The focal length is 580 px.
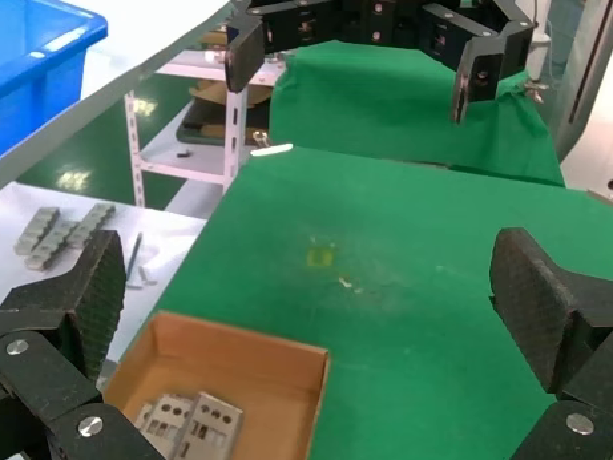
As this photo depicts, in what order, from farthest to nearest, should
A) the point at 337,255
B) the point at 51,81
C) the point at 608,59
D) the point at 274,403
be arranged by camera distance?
the point at 608,59 > the point at 337,255 > the point at 274,403 > the point at 51,81

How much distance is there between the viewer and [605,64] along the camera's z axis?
1.765 m

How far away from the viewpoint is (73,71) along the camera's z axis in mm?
404

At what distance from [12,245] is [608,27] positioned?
5.496 feet

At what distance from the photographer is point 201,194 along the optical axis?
2.086 m

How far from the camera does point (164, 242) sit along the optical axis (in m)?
0.916

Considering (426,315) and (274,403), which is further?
(426,315)

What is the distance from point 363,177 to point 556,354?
814mm

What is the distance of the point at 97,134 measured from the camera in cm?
243.7

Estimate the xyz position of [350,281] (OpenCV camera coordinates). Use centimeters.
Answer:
(5.2, 6.3, 72.4)

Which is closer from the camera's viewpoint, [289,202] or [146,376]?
[146,376]

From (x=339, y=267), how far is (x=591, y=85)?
56.21 inches

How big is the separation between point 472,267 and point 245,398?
361 millimetres

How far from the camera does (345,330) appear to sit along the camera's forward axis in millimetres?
656

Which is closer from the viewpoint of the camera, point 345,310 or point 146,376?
point 146,376

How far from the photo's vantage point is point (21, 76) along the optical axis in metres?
0.336

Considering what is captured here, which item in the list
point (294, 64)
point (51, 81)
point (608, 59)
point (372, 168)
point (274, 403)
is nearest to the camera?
point (51, 81)

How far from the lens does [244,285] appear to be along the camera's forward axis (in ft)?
2.295

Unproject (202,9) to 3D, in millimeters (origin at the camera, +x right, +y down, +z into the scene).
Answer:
(-121, -255, 655)

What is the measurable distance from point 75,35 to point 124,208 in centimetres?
62.0

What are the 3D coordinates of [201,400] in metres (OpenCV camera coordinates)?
(-0.097, 0.156, 0.527)

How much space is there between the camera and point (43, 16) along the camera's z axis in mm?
424

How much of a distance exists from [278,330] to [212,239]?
0.592 feet
